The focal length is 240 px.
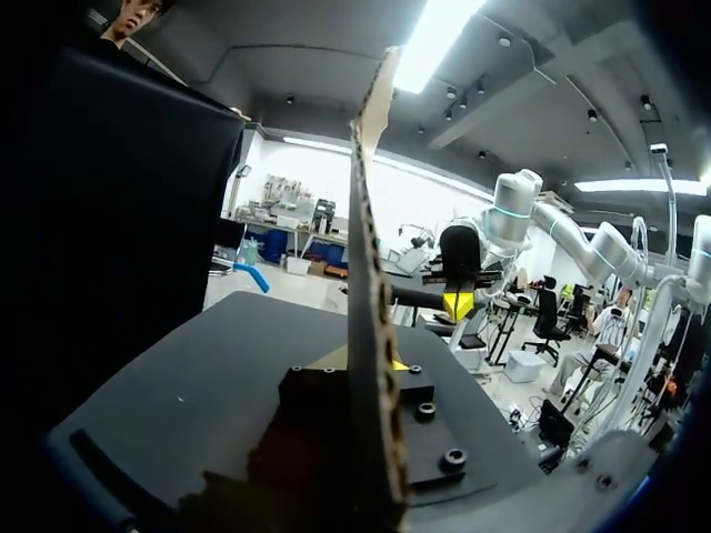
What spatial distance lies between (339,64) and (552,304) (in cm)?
448.0

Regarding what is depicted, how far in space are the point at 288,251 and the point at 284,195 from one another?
3.846 ft

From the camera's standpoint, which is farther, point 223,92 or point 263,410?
point 223,92

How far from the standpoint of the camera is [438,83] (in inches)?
97.50

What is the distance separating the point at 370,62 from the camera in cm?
240.4

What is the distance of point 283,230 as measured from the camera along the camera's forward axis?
4.21m

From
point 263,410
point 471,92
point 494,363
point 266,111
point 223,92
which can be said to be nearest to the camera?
point 263,410

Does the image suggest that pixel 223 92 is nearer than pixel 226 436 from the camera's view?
No

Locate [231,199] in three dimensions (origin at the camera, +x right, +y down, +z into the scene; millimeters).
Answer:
(-2361, -1155, 3847)

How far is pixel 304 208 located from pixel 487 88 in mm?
3863

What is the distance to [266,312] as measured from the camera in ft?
1.97

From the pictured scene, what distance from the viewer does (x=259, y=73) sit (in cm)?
287.1

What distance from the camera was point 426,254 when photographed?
5.801ft

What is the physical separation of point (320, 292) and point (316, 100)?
3.69m

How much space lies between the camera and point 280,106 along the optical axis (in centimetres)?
396.5

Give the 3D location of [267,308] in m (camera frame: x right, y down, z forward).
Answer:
(-0.260, 0.136, 0.631)

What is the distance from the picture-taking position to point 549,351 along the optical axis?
228.5 centimetres

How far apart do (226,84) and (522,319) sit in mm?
7783

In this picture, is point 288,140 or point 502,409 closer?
point 502,409

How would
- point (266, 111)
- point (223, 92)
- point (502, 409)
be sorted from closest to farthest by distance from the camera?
1. point (502, 409)
2. point (223, 92)
3. point (266, 111)

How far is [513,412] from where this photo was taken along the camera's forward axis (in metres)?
1.19

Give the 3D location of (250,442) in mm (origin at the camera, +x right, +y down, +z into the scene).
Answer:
(-134, 228, 204)

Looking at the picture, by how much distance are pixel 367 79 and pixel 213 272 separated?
3.50 m
